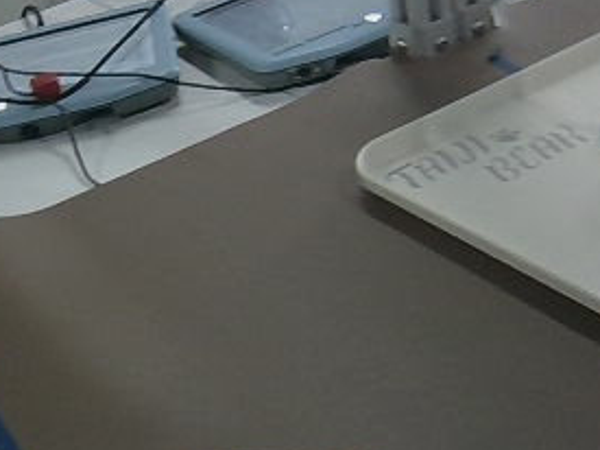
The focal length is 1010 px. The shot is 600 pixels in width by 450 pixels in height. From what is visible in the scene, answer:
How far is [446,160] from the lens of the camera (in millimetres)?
579

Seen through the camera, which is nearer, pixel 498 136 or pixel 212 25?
pixel 498 136

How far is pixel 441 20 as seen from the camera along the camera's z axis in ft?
2.26

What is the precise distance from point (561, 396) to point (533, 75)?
0.28m

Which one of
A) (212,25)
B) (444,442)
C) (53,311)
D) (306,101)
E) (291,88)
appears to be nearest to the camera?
(444,442)

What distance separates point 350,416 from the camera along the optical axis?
416 millimetres

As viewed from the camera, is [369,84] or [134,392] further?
[369,84]

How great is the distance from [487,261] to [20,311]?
0.767ft

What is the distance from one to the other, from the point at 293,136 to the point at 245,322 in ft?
0.62

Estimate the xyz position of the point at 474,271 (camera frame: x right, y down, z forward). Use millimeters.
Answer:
(81, 23, 491)

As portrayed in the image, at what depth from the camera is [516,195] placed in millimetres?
539

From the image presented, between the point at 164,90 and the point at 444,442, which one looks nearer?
the point at 444,442

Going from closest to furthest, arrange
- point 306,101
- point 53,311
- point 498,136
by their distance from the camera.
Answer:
point 53,311 → point 498,136 → point 306,101

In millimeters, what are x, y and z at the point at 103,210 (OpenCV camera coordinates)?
(-115, -9, 590)

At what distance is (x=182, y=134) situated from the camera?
89.8 cm

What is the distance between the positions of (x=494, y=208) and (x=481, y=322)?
0.301ft

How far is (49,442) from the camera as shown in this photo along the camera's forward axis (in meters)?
0.42

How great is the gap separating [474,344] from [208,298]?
0.13 m

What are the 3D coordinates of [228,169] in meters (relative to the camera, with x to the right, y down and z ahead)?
(-0.043, -0.033, 0.611)

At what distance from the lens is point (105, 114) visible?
3.109 ft

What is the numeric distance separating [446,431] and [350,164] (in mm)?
227

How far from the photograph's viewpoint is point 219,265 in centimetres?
52.4

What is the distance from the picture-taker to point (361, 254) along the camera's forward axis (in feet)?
1.69
